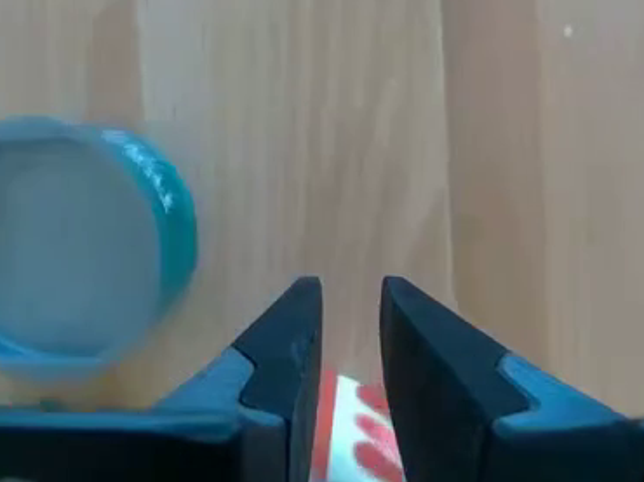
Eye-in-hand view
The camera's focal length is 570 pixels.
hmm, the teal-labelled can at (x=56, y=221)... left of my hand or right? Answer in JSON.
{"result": "left"}
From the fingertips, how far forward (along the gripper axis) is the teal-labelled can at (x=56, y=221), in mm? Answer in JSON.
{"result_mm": 46}
